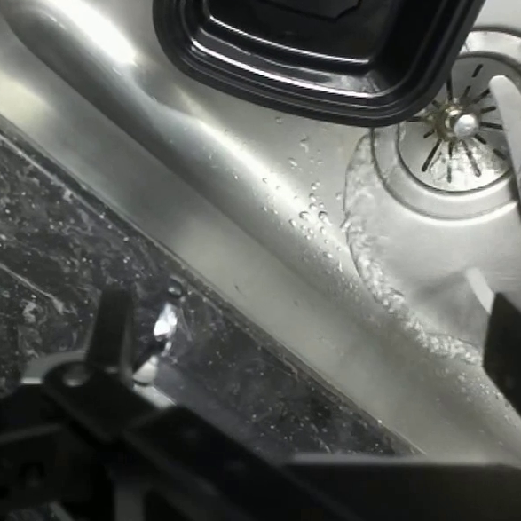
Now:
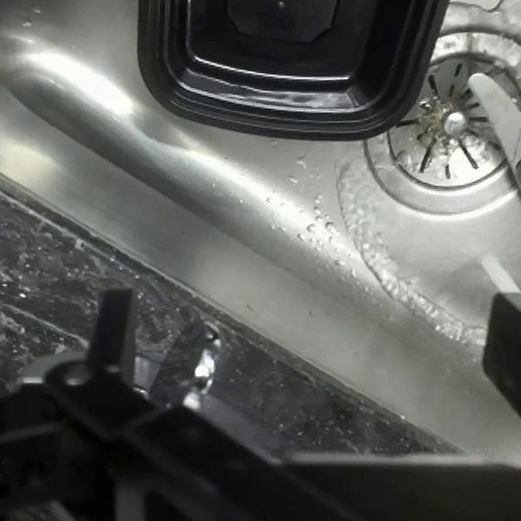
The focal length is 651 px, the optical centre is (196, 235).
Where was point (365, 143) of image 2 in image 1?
[373, 133]
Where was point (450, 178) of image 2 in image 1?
[451, 182]
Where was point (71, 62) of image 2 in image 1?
[77, 1]
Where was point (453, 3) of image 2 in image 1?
out of view
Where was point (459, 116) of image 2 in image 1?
[470, 119]
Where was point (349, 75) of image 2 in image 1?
[368, 59]
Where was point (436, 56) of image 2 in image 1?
[462, 51]
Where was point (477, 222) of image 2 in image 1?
[471, 231]
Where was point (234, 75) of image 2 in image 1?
[249, 43]
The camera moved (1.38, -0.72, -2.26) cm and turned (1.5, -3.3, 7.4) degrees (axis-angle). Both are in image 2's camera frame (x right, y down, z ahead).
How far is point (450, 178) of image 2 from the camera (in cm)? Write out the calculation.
In image 1: (451, 182)
Lens distortion: small
Corrected for the turn = (451, 182) rotated by (-1.5, 3.3, -7.4) degrees = (486, 162)
Disparity in x = 486 - 450 = 36 px
Pixels from centre = 486 - 196 = 290 px
Depth = (focal length · move right - pixels from centre · move ahead) / disparity = (651 · 1.38 - 290 · (-2.26)) / 36 = (898.38 - (-655.4)) / 36 = 1553.78 / 36 = 43.2 cm
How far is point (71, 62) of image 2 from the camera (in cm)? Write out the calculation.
In image 1: (77, 1)
Lens distortion: small
Corrected for the turn = (77, 1) rotated by (-1.5, 3.3, -7.4) degrees = (89, 37)
Disparity in y = 37 - 62 = -25 px
Pixels from centre = 37 - 235 = -198 px
Depth = (focal length · move down - pixels from centre · move ahead) / disparity = (651 · (-0.72) - (-198) · (-2.26)) / (-25) = (-468.72 - 447.48) / (-25) = -916.2 / (-25) = 36.6 cm
